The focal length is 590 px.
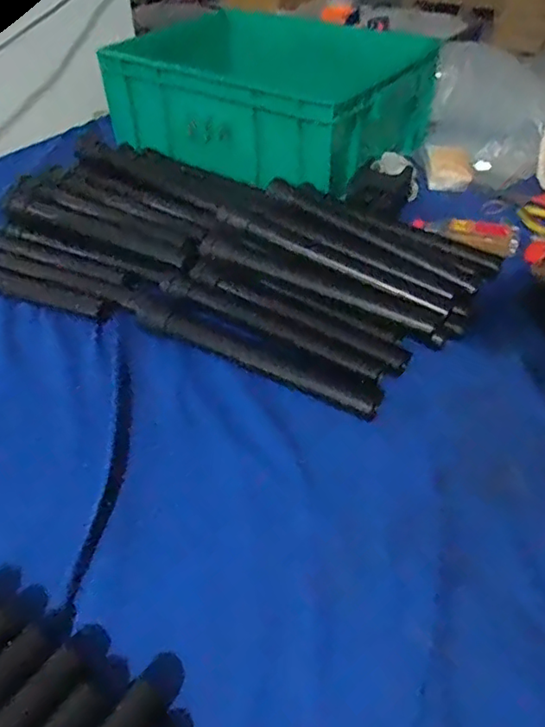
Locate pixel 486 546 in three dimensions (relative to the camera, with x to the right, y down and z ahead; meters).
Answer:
(0.152, 0.131, 0.420)

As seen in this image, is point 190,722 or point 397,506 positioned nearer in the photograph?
point 190,722

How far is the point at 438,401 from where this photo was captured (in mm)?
513

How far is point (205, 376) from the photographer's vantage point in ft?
1.782

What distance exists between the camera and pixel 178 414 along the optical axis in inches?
20.29

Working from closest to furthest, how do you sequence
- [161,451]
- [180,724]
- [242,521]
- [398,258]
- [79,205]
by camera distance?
[180,724], [242,521], [161,451], [398,258], [79,205]

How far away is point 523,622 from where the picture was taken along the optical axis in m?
0.380

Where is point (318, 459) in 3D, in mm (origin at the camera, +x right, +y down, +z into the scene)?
(37, 77, 473)

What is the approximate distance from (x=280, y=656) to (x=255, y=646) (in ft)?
0.056

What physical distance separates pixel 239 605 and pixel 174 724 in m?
0.083

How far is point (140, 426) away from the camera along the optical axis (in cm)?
50.9

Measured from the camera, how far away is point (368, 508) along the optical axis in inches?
17.48

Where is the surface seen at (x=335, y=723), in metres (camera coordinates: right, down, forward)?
(0.036, 0.208, 0.342)

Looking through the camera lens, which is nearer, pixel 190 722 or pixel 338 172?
pixel 190 722

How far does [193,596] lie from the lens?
39.8cm

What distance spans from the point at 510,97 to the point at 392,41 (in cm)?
19.7

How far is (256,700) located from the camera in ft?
1.151

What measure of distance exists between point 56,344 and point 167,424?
16.1 cm

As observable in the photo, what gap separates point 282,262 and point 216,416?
0.183m

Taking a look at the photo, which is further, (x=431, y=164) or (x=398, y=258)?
(x=431, y=164)

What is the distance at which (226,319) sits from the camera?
0.582m

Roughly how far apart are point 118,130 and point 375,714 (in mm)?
851

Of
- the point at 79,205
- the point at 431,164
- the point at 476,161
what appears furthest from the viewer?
the point at 476,161
